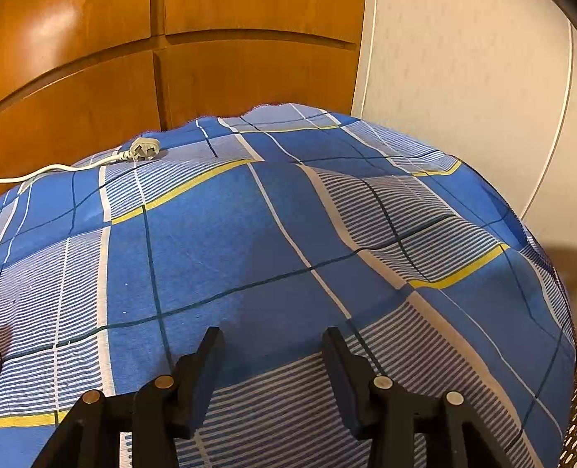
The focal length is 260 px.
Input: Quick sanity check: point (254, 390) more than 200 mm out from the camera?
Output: nope
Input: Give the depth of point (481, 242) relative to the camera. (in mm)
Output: 176 mm
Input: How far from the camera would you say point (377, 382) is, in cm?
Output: 6.9 cm
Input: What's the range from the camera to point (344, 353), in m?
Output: 0.088 m
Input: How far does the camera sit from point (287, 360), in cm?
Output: 11.3 cm
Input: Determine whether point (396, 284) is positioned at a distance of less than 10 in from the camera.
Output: yep
